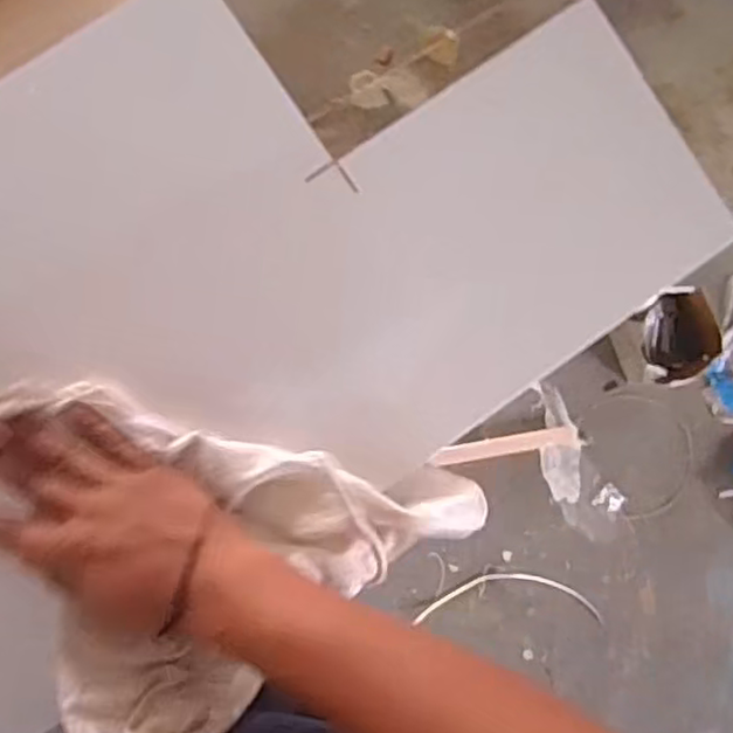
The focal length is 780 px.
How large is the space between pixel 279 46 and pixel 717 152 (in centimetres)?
29.9

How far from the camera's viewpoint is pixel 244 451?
1.482 ft

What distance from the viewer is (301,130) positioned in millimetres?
480

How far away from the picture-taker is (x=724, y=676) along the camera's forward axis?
136.8cm

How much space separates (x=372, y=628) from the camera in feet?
1.262

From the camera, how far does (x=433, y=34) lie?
525 millimetres

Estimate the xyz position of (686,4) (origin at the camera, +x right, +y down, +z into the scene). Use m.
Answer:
(0.223, -0.250, 0.544)

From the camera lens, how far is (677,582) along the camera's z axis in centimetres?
136.3

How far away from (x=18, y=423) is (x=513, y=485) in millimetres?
1018

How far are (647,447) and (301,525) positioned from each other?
1.048 m

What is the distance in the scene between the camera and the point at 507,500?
1.328m

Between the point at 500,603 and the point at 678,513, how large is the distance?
0.356 m

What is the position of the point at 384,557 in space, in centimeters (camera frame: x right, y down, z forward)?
(1.2, 11.7, 47.6)

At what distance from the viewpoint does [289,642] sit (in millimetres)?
384

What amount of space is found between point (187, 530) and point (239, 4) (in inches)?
12.90

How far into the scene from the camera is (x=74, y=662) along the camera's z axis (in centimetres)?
43.1

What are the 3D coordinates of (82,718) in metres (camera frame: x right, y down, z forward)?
(-0.150, 0.188, 0.416)
